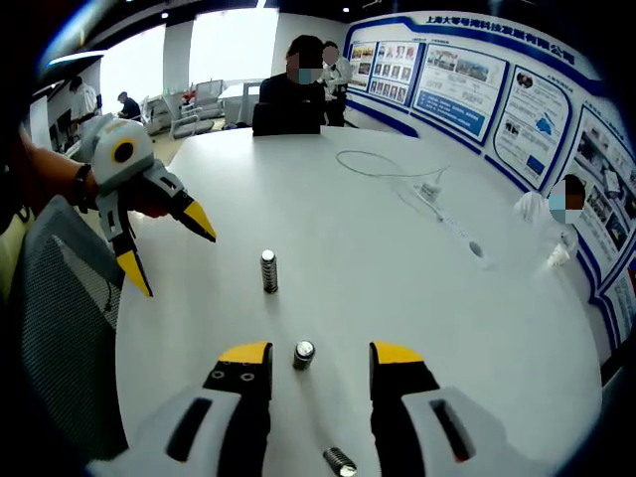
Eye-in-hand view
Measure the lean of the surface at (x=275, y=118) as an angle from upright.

4 degrees

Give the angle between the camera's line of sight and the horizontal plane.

44 degrees

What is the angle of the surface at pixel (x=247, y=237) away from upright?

90 degrees

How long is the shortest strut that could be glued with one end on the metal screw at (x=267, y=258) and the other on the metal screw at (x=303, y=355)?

8 centimetres

